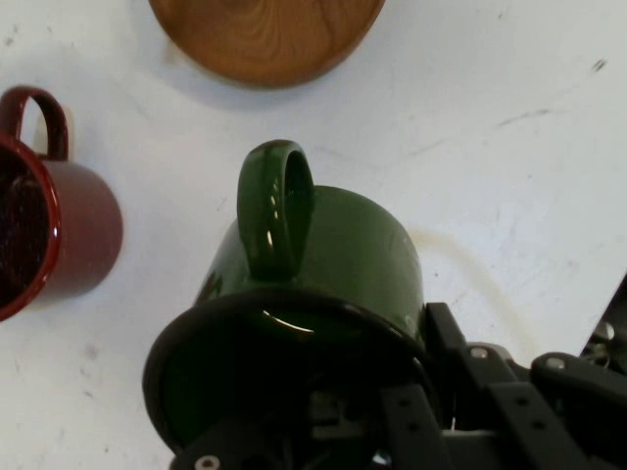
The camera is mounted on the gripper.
Input: Which one's nearer, the mug at pixel [323, 264] or point [29, 220]?
Output: mug at pixel [323, 264]
Input: Which sits in front relative to the camera, point [506, 55] or point [328, 257]?
Output: point [328, 257]
Input: What is the true 3D distance from the mug at pixel [323, 264] to point [506, 55]? Answer in m. Leave out the unit.
Output: 0.261
Input: how about point [182, 326], is it farther than 0.2 m from the camera
Reply YES or NO.
Output: NO
Input: depth from camera for point [269, 35]
Answer in m. Leave out the unit.
Output: 0.354
Input: From where this photo was taken, how far away is point [192, 246]? Answer in m. Leave out the unit.
Output: 0.367
Input: Report the depth value at point [488, 199]. Answer in m. Leave out the unit.
Output: 0.352
